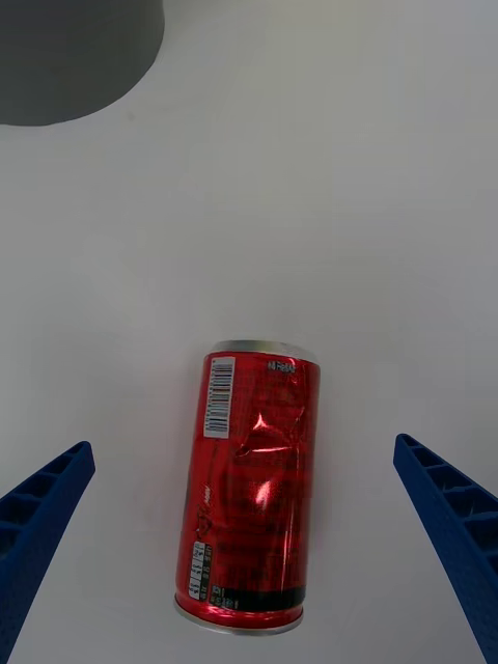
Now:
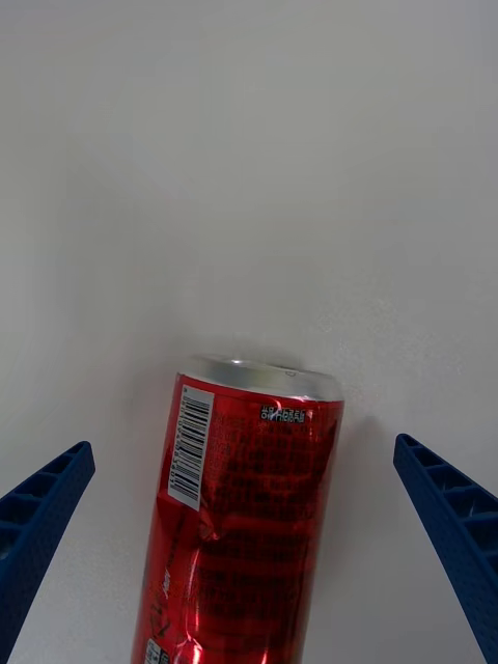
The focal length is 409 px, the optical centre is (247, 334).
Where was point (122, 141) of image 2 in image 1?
[154, 217]
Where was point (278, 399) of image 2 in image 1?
[277, 357]
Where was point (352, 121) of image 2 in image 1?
[309, 202]
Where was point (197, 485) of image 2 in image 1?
[226, 420]
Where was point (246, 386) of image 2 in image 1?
[256, 350]
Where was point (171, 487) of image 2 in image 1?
[206, 429]
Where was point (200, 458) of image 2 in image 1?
[228, 401]
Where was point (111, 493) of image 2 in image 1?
[148, 468]
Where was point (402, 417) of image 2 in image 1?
[364, 395]
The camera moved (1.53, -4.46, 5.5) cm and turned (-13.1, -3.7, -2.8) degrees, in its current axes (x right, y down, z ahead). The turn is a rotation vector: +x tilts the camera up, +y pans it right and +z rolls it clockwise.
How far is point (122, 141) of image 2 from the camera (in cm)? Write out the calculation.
Match in image 1: (154, 217)
Lens distortion: small
With the camera's turn undone = (154, 217) rotated by (13.1, 3.7, 2.8) degrees = (182, 105)
Disparity in x = 182 − 122 = 60 px
Pixels from centre = 182 − 247 = -65 px
Depth = (focal length × move right − pixels from centre × move ahead) / disparity = (409 × 1.53 − (-65) × 5.5) / 60 = (625.77 − (-357.5)) / 60 = 983.27 / 60 = 16.4 cm
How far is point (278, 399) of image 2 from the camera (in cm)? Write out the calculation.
Match in image 1: (277, 357)
Lens distortion: small
With the camera's turn undone = (277, 357) rotated by (13.1, 3.7, 2.8) degrees = (306, 265)
Disparity in y = 265 − 399 = -134 px
Pixels from centre = 265 − 334 = -69 px
Depth = (focal length × move down − pixels from centre × move ahead) / disparity = (409 × (-4.46) − (-69) × 5.5) / (-134) = (-1824.14 − (-379.5)) / (-134) = -1444.64 / (-134) = 10.8 cm
